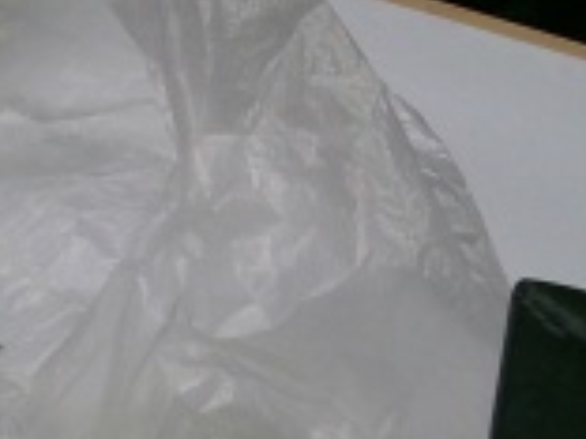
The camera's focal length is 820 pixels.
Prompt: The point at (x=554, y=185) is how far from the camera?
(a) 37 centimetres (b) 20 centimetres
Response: (a)

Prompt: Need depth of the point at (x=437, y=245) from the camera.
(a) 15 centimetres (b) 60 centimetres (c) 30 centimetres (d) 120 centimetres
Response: (a)

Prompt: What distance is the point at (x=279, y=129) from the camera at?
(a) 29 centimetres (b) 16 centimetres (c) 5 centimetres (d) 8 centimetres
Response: (b)

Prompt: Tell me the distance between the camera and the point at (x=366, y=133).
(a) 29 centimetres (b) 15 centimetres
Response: (b)

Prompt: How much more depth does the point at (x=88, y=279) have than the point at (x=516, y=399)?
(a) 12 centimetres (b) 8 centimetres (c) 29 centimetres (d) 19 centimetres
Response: (d)

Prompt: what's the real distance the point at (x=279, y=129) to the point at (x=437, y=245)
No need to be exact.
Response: 4 centimetres.

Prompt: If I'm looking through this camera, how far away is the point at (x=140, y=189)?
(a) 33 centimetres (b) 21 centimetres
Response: (a)

